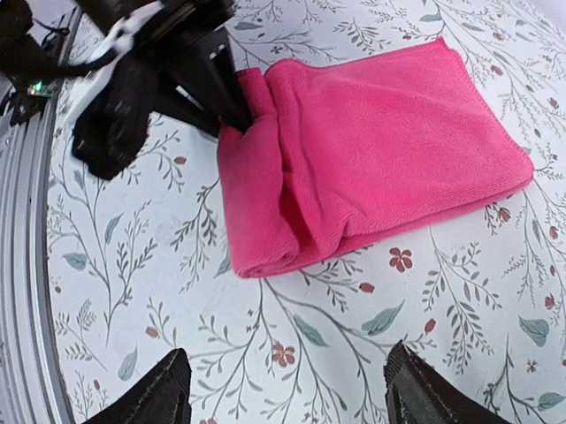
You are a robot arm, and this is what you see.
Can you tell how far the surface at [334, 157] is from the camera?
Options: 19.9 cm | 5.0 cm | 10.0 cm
19.9 cm
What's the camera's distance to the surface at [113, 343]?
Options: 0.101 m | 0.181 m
0.181 m
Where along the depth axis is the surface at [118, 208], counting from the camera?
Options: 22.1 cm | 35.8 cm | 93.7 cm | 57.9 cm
22.1 cm
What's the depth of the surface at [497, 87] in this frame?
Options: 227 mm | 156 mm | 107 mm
227 mm
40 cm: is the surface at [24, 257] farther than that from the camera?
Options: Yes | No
No
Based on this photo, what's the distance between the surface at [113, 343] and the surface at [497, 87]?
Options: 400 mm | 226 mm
400 mm
